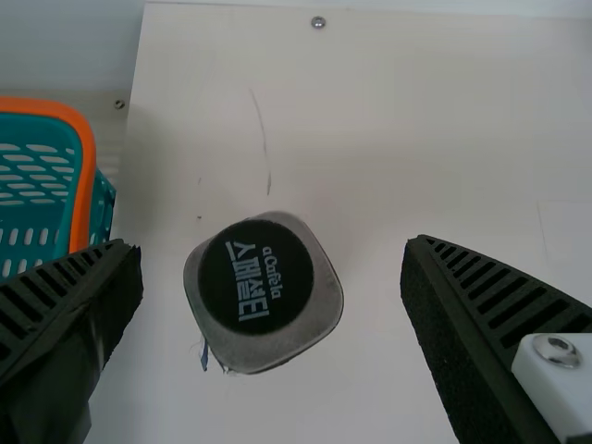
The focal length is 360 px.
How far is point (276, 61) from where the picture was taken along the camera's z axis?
0.34 metres

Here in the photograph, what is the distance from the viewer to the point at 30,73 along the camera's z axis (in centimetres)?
44.5

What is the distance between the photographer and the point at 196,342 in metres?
0.27

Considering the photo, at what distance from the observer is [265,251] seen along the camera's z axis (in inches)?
4.72

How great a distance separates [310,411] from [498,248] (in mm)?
198

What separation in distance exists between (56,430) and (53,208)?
431mm

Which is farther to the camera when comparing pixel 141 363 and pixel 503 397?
pixel 141 363

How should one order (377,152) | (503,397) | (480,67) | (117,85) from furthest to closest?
(117,85) > (480,67) > (377,152) > (503,397)

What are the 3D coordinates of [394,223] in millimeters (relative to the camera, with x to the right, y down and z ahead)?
(82, 6, 301)

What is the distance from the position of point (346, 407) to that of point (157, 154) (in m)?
0.25

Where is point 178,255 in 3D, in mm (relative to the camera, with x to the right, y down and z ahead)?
(-93, 31, 287)

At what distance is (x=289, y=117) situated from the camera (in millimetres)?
323

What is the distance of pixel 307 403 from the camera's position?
0.26 metres

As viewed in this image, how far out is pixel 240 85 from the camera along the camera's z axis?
32.9cm

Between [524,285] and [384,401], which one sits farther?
[384,401]

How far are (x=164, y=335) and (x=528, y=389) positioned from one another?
0.846 ft

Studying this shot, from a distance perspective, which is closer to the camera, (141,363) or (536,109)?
(141,363)

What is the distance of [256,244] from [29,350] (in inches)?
2.62

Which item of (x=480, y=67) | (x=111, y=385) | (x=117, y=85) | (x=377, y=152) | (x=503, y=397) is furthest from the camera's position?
(x=117, y=85)

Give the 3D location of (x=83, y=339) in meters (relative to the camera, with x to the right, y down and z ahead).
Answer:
(-0.048, 0.028, 0.080)

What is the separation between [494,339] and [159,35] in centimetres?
37.3

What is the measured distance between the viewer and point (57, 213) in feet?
1.42

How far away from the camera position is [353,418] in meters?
0.26
